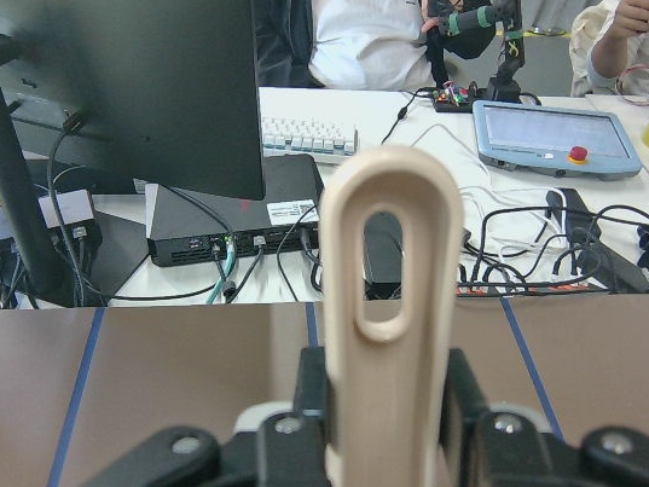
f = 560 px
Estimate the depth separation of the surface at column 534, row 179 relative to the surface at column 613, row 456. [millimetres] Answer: ~1178 mm.
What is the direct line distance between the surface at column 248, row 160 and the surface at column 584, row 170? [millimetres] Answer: ~919 mm.
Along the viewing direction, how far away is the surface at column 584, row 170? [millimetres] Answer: ~1290 mm.
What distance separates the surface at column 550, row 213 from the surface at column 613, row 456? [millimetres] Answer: ~1143 mm.
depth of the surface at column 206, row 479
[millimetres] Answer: ~100 mm.
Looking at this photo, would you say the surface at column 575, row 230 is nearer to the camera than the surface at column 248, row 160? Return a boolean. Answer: False
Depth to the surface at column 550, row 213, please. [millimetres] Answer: ~1157 mm.
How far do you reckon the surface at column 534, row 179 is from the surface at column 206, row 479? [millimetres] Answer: ~1294 mm.
